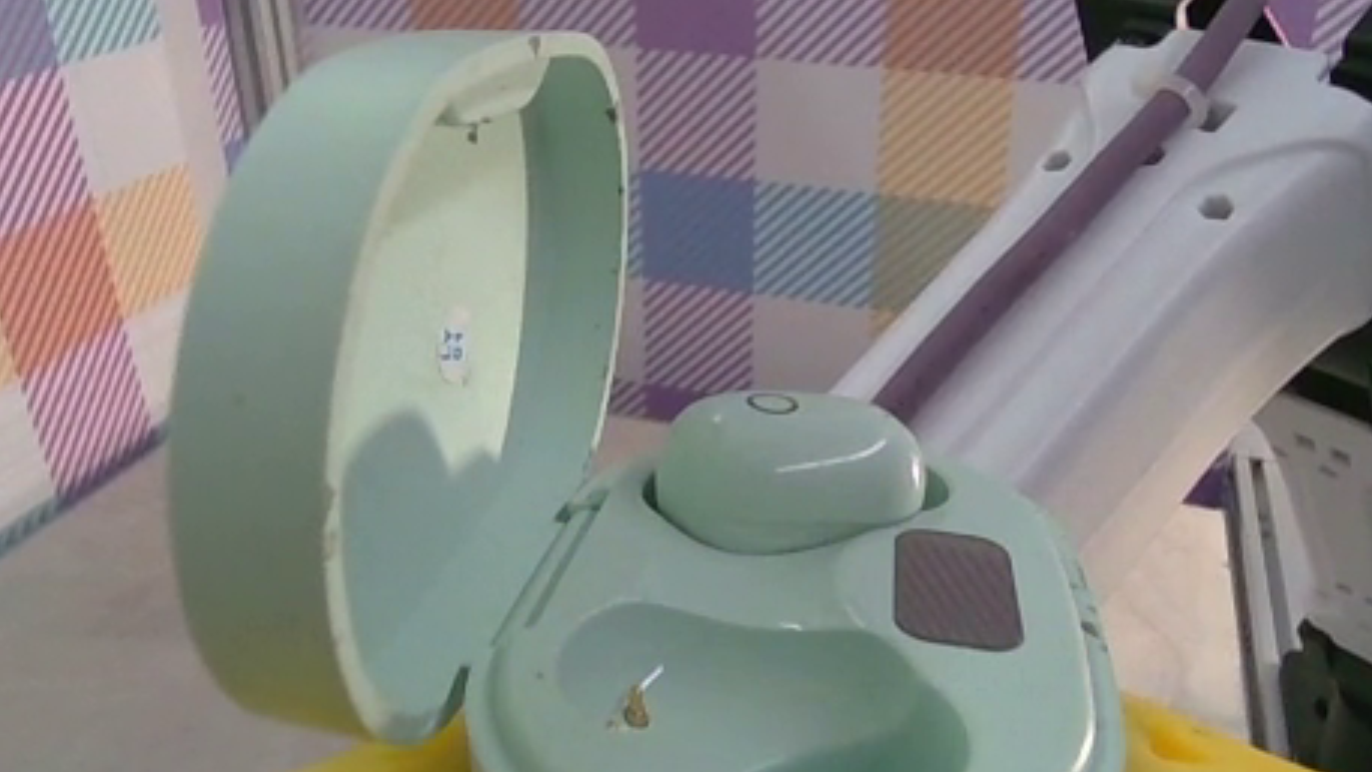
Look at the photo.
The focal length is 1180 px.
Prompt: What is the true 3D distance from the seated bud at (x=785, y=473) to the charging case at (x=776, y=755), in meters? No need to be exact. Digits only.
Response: 0.02

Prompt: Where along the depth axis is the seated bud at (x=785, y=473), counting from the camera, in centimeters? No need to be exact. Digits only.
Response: 9

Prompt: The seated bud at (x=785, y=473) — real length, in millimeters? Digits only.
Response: 21

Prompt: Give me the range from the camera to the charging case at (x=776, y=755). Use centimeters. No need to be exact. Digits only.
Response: 7

